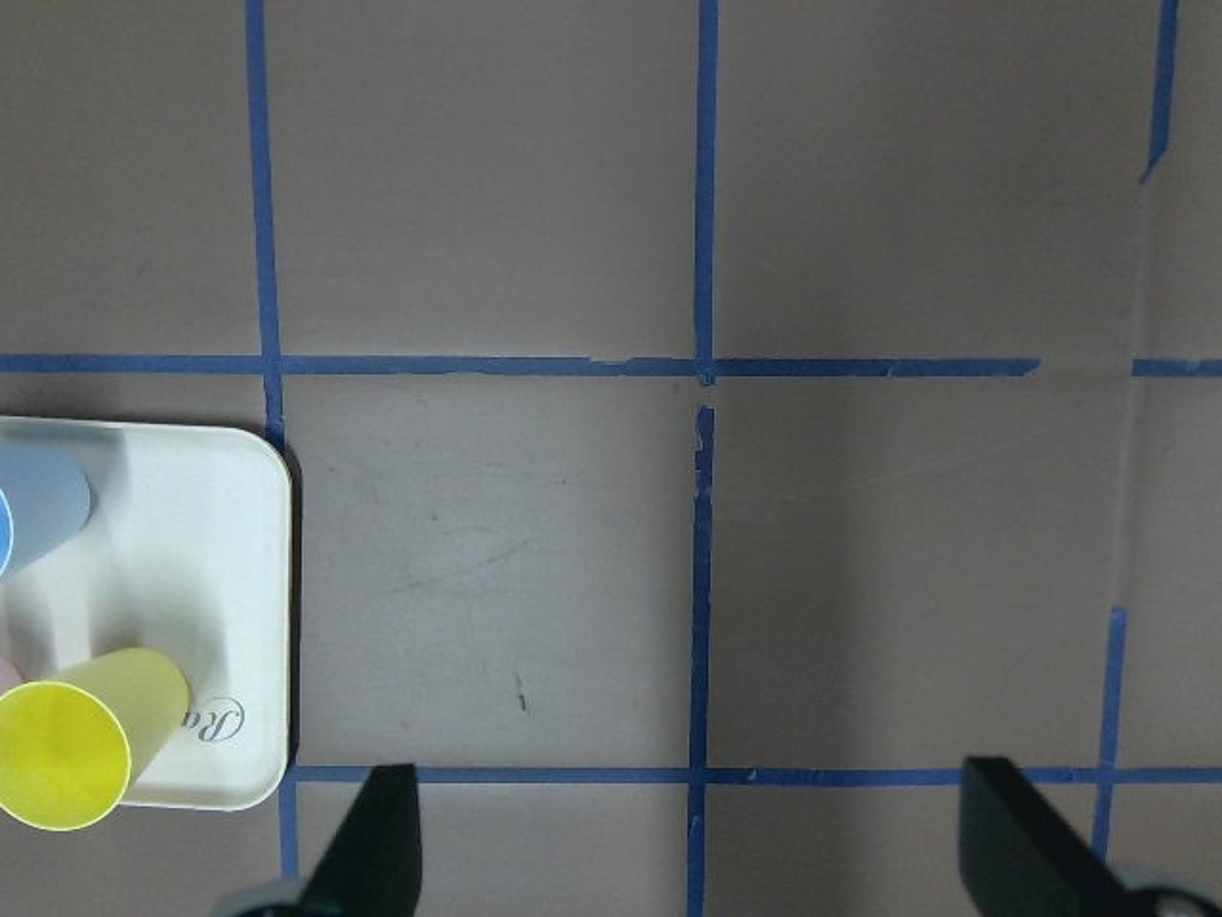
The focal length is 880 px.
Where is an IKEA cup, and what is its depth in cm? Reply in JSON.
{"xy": [86, 726], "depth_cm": 48.2}
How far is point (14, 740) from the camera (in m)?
0.428
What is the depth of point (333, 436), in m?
0.492
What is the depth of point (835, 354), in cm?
48.6
